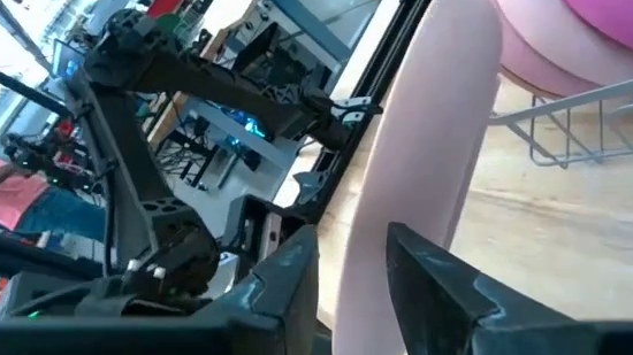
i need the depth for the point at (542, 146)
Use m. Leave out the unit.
0.390

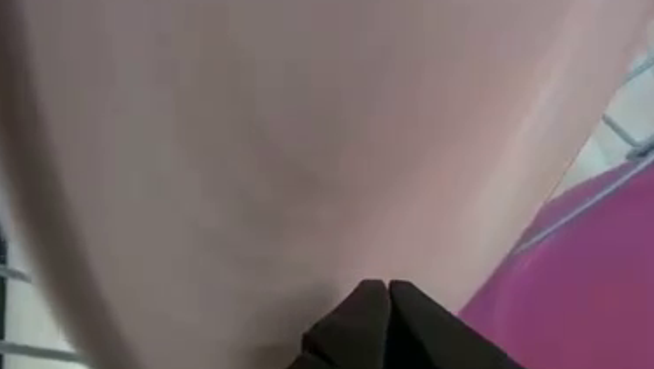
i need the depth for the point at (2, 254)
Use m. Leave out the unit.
0.254

